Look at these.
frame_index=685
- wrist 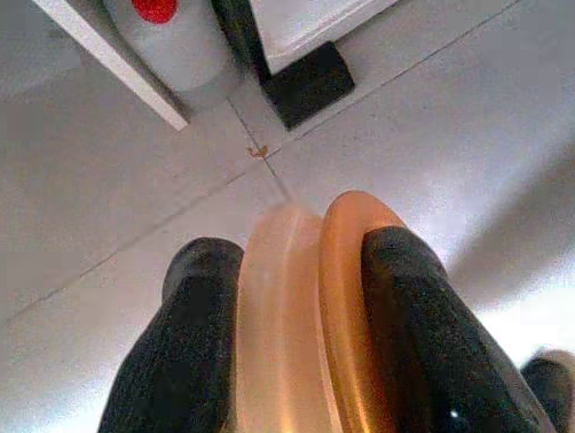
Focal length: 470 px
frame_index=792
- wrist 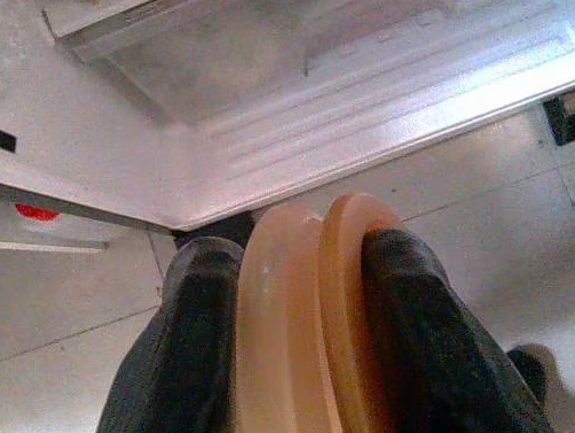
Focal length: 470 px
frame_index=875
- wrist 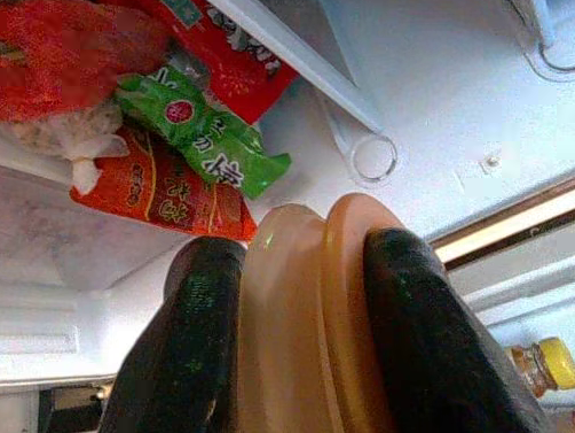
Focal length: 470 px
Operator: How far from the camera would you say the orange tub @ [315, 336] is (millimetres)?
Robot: Its depth is about 73 mm.
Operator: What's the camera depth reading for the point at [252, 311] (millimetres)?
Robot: The point at [252, 311] sits about 79 mm away.
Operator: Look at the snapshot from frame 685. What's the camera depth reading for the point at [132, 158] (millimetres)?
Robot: Its depth is about 635 mm.
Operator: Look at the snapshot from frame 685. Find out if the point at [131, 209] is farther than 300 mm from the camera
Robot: yes
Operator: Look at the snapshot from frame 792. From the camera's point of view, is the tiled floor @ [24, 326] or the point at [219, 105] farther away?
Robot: the tiled floor @ [24, 326]
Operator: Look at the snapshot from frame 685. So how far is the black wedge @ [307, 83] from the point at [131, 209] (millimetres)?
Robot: roughly 296 mm
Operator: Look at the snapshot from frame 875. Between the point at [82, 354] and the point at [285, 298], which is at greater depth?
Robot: The point at [82, 354], I'd say.
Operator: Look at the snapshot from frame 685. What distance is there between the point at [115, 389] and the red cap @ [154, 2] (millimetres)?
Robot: Approximately 448 mm.
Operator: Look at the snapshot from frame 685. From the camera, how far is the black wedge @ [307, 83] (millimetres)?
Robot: Looks like 627 mm.
